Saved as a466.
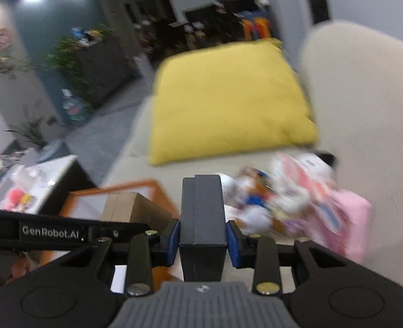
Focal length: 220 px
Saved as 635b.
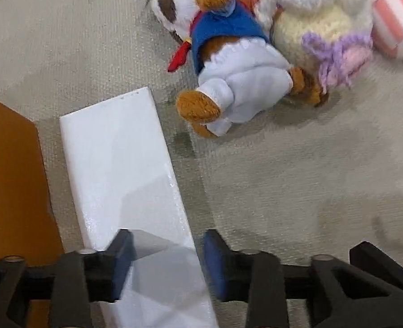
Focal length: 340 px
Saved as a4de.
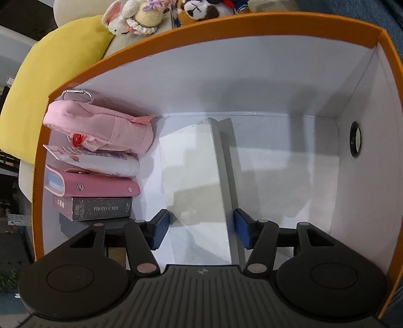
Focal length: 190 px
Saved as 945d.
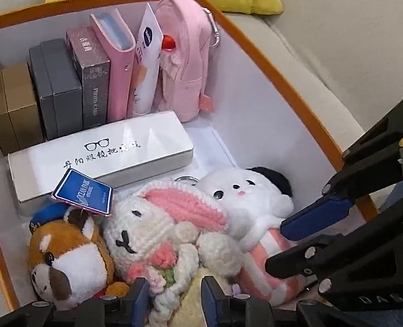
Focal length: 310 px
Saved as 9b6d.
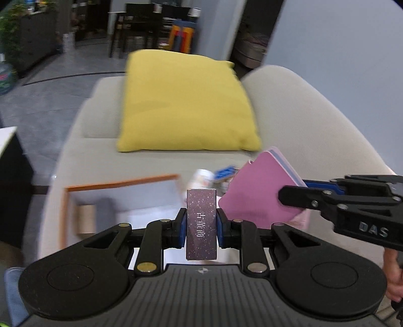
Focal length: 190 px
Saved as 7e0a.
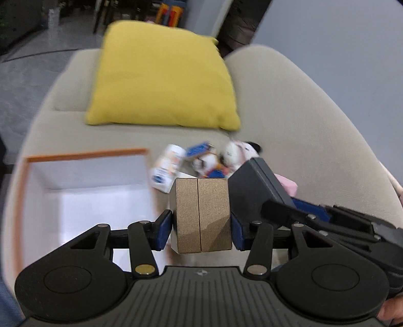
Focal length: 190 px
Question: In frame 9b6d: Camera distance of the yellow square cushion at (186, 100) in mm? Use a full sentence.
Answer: Relative to the camera, the yellow square cushion at (186, 100) sits at a depth of 522 mm.

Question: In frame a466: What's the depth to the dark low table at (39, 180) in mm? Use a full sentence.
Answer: The distance between the lens and the dark low table at (39, 180) is 871 mm.

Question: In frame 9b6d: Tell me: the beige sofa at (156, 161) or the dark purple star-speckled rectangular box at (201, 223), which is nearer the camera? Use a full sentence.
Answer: Between the dark purple star-speckled rectangular box at (201, 223) and the beige sofa at (156, 161), the nearer to the camera turns out to be the dark purple star-speckled rectangular box.

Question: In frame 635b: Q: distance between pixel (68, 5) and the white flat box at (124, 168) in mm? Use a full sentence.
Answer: The distance separating pixel (68, 5) and the white flat box at (124, 168) is roughly 174 mm.

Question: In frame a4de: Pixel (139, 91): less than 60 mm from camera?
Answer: no

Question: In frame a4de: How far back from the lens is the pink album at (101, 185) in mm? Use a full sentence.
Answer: The range from the camera to the pink album at (101, 185) is 163 mm.

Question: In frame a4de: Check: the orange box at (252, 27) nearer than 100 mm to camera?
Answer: yes

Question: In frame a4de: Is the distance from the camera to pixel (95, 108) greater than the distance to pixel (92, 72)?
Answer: yes

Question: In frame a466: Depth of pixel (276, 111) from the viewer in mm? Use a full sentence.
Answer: Pixel (276, 111) lies at roughly 483 mm from the camera.

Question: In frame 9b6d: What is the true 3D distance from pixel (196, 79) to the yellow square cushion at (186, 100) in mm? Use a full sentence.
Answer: The yellow square cushion at (186, 100) lies at a distance from pixel (196, 79) of about 92 mm.

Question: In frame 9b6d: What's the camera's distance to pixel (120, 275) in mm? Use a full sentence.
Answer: From the lens, pixel (120, 275) is about 53 mm away.

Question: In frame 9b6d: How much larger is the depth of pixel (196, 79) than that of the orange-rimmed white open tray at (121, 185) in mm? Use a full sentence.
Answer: With the orange-rimmed white open tray at (121, 185) set to zero depth, pixel (196, 79) sits at 245 mm.

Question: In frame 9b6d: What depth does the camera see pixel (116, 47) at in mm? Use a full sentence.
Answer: Measured from the camera, pixel (116, 47) is 2499 mm away.

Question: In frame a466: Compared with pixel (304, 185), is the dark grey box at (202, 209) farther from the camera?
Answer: no

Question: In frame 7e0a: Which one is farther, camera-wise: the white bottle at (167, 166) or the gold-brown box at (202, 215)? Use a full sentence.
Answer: Given the white bottle at (167, 166) and the gold-brown box at (202, 215), the farther one from the lens is the white bottle.

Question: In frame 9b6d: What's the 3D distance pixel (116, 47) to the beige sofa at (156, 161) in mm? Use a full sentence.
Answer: The 3D distance between pixel (116, 47) and the beige sofa at (156, 161) comes to 3179 mm.

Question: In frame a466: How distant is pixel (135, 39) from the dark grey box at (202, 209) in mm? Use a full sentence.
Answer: Measured in 3D, the distance from the dark grey box at (202, 209) to pixel (135, 39) is 4954 mm.

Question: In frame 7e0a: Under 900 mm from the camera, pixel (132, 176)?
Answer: yes

